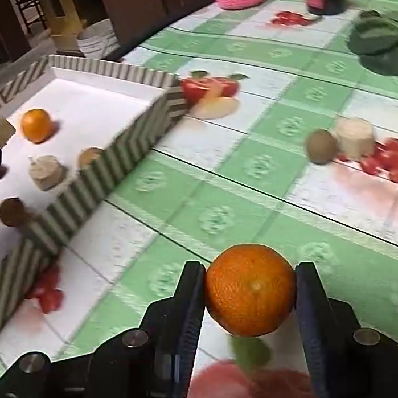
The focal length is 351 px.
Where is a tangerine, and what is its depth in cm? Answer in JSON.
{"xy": [250, 289], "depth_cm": 10.7}
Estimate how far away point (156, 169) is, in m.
0.266
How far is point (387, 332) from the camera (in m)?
0.156
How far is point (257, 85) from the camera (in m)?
0.324
